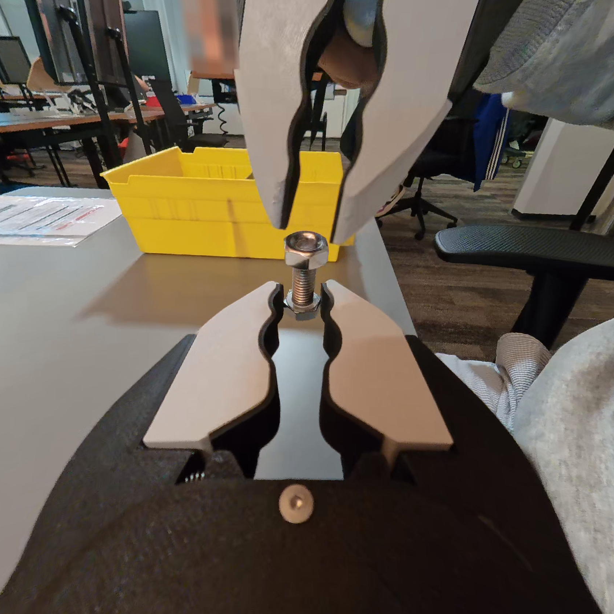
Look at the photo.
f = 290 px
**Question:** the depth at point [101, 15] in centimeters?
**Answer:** About 99.3 centimetres

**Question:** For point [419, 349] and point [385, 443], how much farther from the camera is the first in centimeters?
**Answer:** About 2.5 centimetres

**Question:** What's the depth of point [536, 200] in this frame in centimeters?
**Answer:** About 249.3 centimetres

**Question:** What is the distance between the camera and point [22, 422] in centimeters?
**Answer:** About 19.6 centimetres

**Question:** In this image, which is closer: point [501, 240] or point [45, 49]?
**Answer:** Point [501, 240]

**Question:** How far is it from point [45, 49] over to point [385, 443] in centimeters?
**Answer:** About 118.3 centimetres

